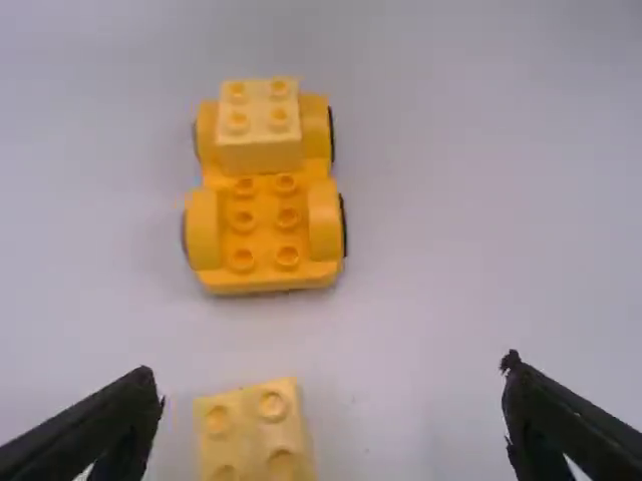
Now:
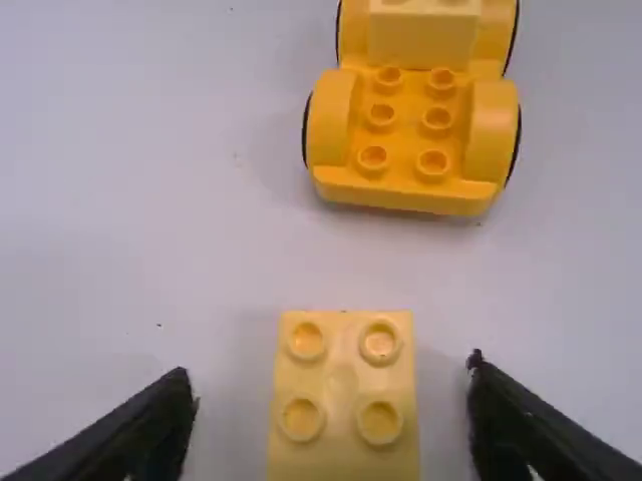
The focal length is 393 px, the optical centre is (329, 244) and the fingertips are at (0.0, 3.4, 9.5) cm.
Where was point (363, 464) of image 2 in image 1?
out of view
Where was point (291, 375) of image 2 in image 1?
[212, 449]
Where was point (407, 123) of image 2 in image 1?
[265, 223]
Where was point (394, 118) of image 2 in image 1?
[254, 221]
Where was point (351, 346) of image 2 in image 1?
[251, 414]
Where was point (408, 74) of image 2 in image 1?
[260, 179]
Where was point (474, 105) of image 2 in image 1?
[309, 207]
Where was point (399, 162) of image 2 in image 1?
[263, 258]
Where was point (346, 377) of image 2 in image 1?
[252, 439]
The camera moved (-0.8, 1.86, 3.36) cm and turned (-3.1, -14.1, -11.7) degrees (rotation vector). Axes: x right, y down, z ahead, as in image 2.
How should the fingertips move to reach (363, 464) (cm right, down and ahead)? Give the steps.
Same point in image 1: out of view, so can't triangulate
Depth ~ 7.9 cm
Right of the camera = (x - centre x) * depth / focal length = (363 - 329) * 7.9 / 393 = 0.7 cm
Down from the camera = (y - centre y) * depth / focal length = (464 - 244) * 7.9 / 393 = 4.4 cm
From the fingertips = (right, down, depth) - fingertips = (0.7, 4.4, 7.9) - (0.0, 3.4, 9.5) = (0.7, 1.0, -1.6) cm
Between the fingers? yes
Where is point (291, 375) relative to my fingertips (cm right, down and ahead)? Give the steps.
Same point in image 1: (212, 449)
Lens distortion: small, but the parallax is too slight for a reliable depth
Depth ~ 8.7 cm
Right of the camera = (x - centre x) * depth / focal length = (291 - 329) * 8.7 / 393 = -0.8 cm
Down from the camera = (y - centre y) * depth / focal length = (375 - 244) * 8.7 / 393 = 2.9 cm
From the fingertips = (right, down, depth) - fingertips = (-0.8, 2.9, 8.7) - (0.0, 3.4, 9.5) = (-0.8, -0.5, -0.8) cm
Between the fingers? yes
